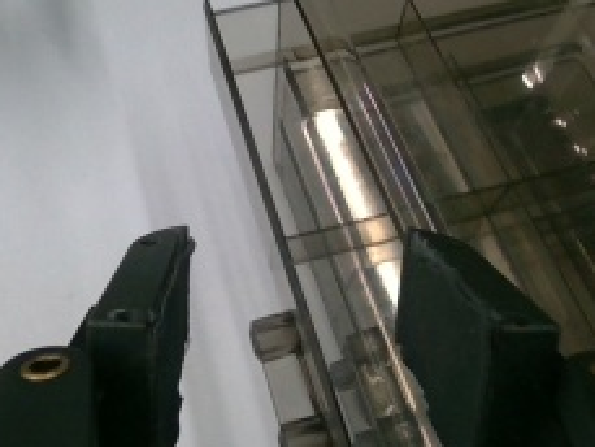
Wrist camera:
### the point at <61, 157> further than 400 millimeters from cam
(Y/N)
N

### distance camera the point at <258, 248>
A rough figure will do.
around 25 centimeters

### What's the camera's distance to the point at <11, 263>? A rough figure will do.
around 24 centimeters

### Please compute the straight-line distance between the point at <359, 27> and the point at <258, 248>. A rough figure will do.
around 10 centimeters

